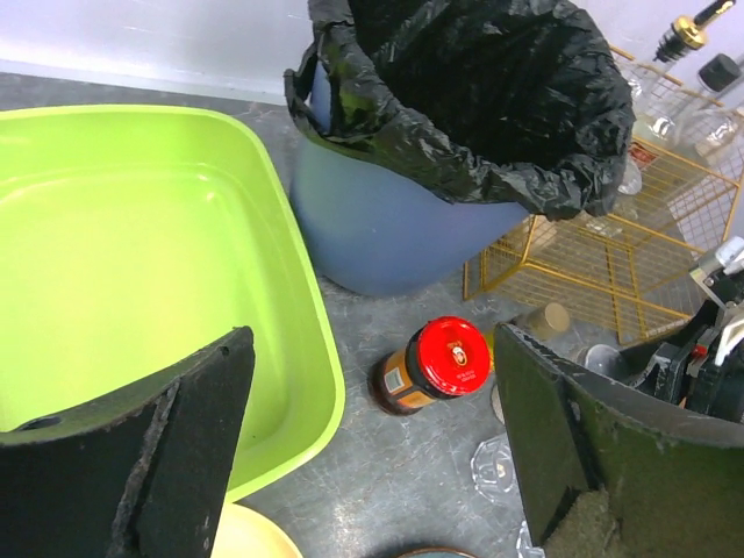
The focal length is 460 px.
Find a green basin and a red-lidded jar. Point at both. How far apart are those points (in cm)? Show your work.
Green basin: at (148, 227), depth: about 45.9 cm
Red-lidded jar: at (443, 363), depth: about 36.7 cm
Difference in the image plane: about 31.0 cm
Depth difference = 45.9 - 36.7 = 9.2 cm
Straight-line distance = sqrt(difference in the image plane^2 + depth difference^2) = sqrt(31.0^2 + 9.2^2) = 32.3 cm
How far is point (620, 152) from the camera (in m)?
0.32
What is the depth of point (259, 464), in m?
0.36
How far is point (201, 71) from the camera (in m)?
0.56
